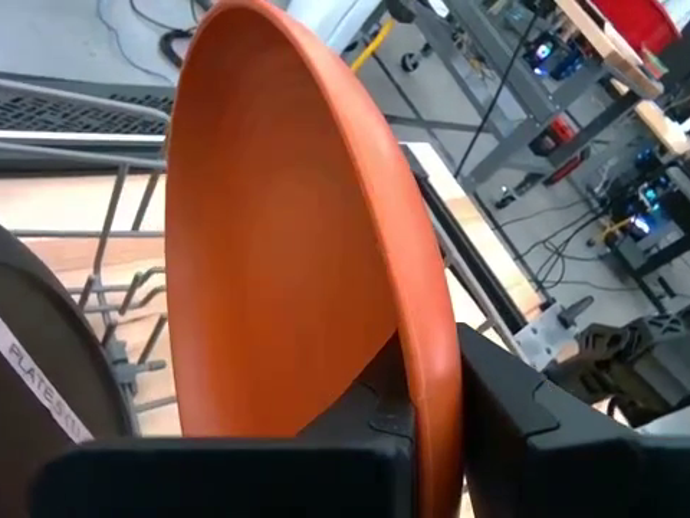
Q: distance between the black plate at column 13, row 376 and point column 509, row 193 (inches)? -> 111.0 in
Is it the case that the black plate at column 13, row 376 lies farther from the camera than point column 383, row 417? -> yes
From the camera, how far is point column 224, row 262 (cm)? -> 19.4 cm
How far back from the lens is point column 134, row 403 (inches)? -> 11.5 in
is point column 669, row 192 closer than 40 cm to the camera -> no
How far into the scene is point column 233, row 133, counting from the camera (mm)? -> 171 mm
